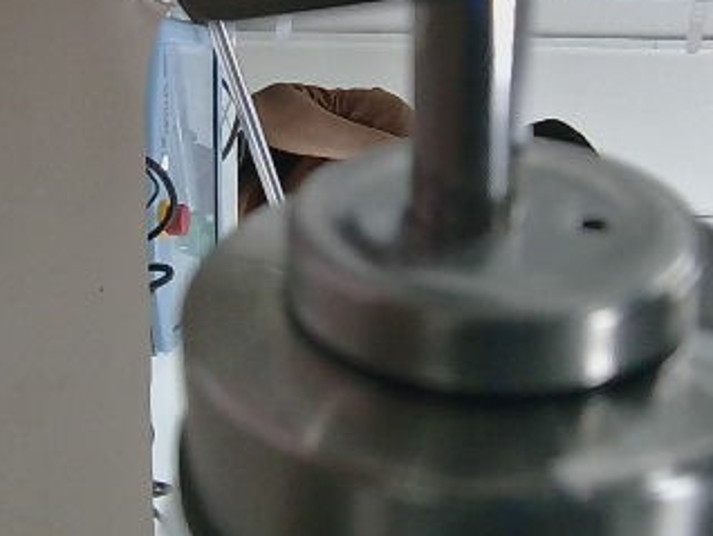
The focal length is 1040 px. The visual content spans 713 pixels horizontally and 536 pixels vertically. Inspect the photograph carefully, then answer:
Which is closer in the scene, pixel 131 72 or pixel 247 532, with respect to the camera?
pixel 247 532

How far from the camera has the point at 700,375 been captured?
0.173m

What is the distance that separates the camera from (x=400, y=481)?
15.2 centimetres

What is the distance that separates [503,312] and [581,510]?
0.098ft

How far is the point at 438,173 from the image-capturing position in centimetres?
17.3

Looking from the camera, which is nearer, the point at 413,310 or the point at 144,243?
the point at 413,310

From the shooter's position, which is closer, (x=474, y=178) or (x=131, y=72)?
(x=474, y=178)

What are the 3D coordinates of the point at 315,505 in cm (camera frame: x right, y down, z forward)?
(-0.6, 3.6, 15.9)

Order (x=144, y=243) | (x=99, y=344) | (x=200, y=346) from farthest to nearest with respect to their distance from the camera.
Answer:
(x=144, y=243) → (x=99, y=344) → (x=200, y=346)

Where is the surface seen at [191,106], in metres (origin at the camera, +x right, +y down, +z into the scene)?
(-0.156, -0.152, 0.970)

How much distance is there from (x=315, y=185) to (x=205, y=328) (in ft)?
0.112

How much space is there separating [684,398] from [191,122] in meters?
0.846

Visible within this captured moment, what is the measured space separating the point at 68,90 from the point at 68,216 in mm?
61

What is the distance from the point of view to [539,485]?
0.150m

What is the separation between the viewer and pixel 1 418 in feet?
1.446

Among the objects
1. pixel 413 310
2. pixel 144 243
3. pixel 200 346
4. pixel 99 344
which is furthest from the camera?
pixel 144 243

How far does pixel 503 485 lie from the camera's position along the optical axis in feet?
0.493

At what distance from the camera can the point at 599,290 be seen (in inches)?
6.32

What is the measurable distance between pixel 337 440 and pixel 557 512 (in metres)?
0.034

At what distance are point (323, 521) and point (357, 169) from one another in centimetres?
7.1

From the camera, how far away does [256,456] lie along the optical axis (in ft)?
0.540

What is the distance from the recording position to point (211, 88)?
1044mm

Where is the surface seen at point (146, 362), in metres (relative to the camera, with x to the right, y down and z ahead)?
(-0.128, 0.057, 0.638)
